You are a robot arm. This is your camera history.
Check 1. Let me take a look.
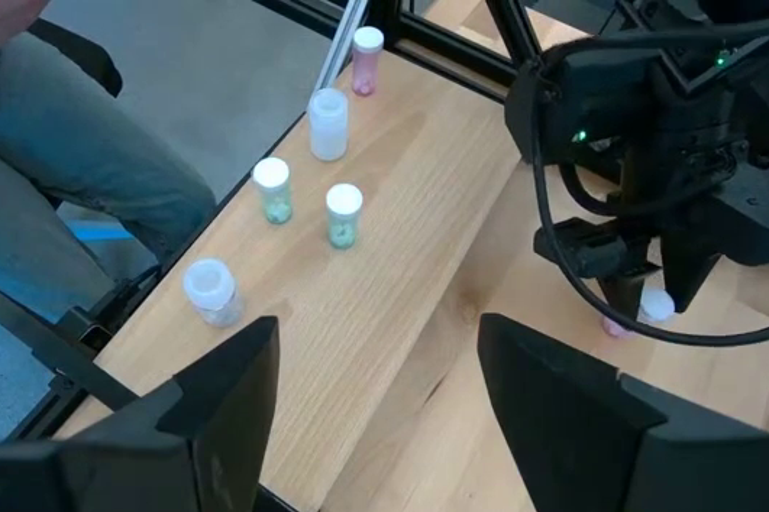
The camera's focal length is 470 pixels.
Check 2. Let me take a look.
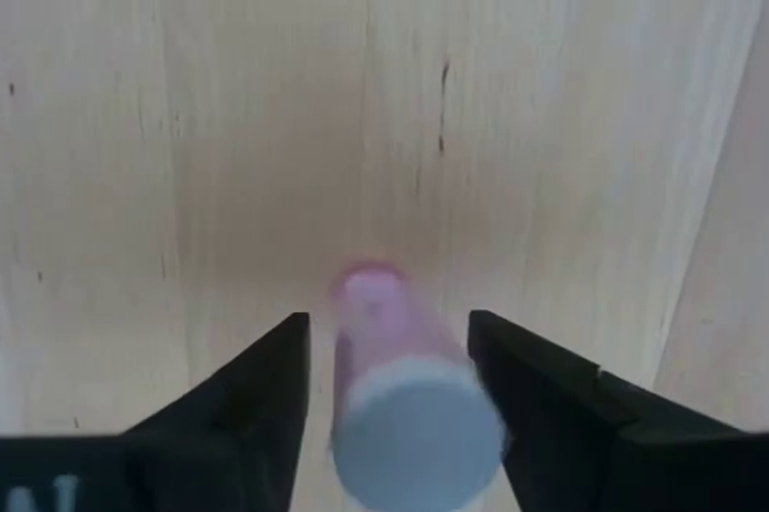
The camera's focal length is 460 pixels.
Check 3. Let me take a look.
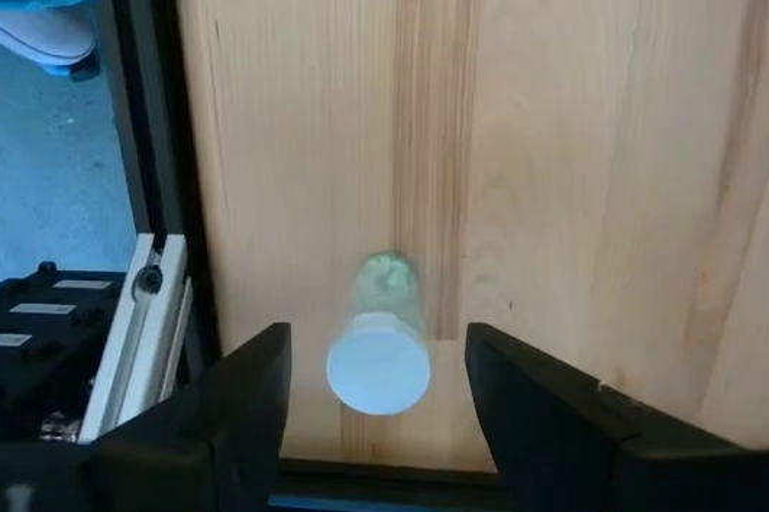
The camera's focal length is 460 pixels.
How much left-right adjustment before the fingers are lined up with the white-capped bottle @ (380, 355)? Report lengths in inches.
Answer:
left by 0.1
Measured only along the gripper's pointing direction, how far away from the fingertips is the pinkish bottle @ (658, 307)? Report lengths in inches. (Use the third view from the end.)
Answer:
9.0
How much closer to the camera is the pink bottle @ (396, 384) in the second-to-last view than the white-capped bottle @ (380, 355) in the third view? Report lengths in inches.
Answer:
1.6
